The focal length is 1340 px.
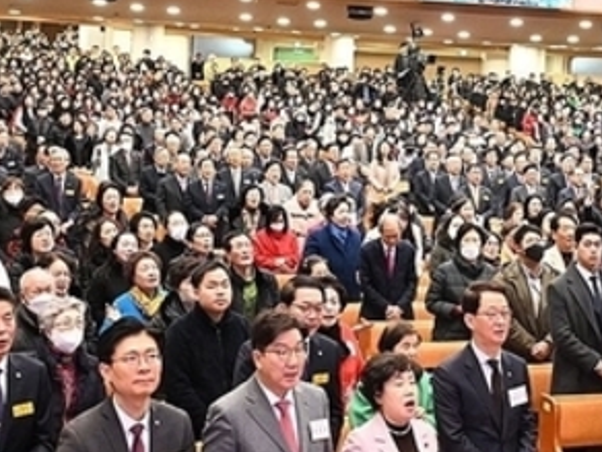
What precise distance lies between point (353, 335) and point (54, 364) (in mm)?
1830

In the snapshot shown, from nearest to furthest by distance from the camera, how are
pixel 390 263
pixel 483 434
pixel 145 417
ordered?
1. pixel 145 417
2. pixel 483 434
3. pixel 390 263

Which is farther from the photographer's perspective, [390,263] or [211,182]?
[211,182]

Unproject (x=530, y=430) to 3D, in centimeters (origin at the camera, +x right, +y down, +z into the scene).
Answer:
(79, 70, 462)

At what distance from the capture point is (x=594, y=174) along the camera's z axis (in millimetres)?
14361

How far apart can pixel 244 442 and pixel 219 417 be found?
0.10 meters

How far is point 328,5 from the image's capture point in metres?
24.2

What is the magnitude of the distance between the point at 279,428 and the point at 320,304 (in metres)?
1.13

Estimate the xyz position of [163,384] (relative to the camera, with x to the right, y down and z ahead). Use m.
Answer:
(-0.55, 0.63, 5.40)

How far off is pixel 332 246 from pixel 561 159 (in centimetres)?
645

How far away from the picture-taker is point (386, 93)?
21014 millimetres

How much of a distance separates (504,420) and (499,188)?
822cm

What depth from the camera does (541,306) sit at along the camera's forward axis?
6.83 m

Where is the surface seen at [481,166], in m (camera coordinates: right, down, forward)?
(1.70, -0.56, 12.63)

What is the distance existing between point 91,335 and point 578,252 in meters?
2.37

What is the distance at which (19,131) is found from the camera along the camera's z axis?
14591 millimetres

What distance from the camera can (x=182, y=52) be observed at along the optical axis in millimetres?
29072

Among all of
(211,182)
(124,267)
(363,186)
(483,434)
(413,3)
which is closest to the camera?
(483,434)

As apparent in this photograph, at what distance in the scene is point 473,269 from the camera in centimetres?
733

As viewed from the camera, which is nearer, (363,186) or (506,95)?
(363,186)

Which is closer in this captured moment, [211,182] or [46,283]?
[46,283]

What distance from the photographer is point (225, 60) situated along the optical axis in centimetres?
3101

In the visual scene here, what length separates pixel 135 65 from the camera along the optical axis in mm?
22166
